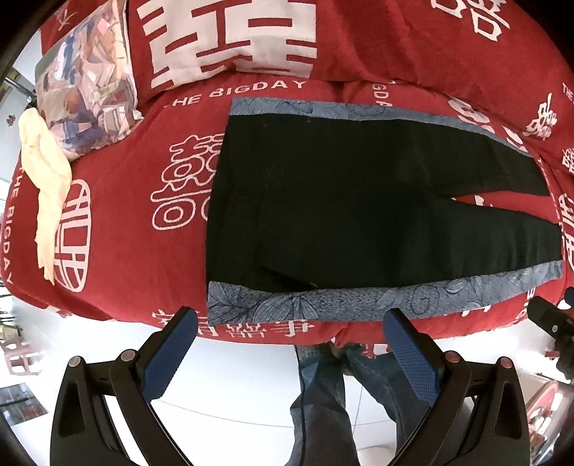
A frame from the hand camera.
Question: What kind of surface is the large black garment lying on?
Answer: It is lying on a red cloth cover with white writing and drawings on it.

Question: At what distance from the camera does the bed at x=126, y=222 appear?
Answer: 31.9 cm

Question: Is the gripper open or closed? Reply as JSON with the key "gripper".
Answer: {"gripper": "open"}

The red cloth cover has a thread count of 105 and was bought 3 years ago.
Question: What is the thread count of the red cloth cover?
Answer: The red cloth cover has a thread count of 105.

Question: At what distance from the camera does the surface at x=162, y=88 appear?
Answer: 35.2 cm

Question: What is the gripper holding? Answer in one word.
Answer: Nothing

